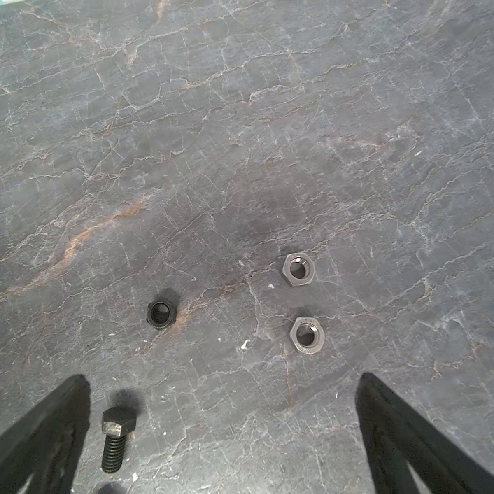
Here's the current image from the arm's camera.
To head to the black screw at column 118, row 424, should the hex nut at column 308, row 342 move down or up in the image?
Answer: Down.
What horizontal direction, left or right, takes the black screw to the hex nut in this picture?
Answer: Right.
